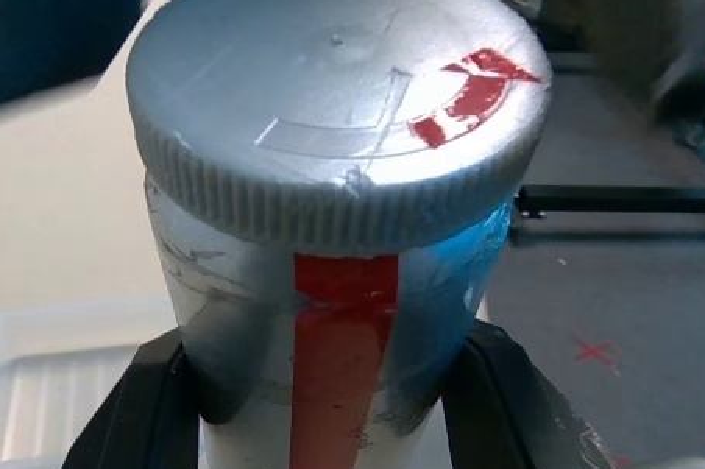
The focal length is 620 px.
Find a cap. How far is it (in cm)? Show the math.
Location: (333, 105)
Edges: (129, 94), (543, 116)
Span in the image = sqrt((543 - 129)**2 + (116 - 94)**2) = 415 px
Actual span ~ 4.7 cm
Depth = focal length * actual span / span in the image = 620 * 4.7 / 415 = 7.0 cm
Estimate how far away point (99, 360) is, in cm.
30.7
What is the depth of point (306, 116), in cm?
6.7
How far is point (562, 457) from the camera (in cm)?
8.0
